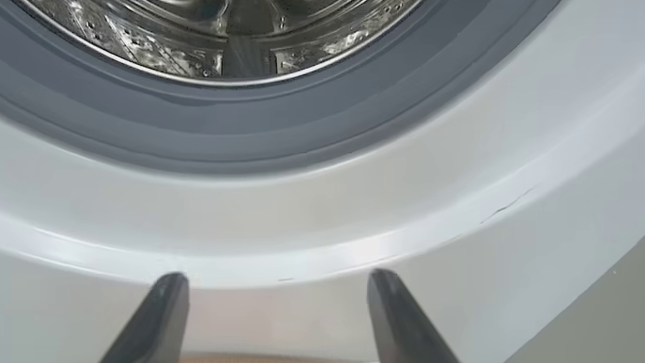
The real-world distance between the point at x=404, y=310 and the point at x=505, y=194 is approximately 226 mm.
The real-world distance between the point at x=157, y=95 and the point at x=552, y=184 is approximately 238 mm.
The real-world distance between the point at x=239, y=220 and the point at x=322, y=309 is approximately 97 mm.
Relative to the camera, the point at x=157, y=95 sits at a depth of 268 mm.
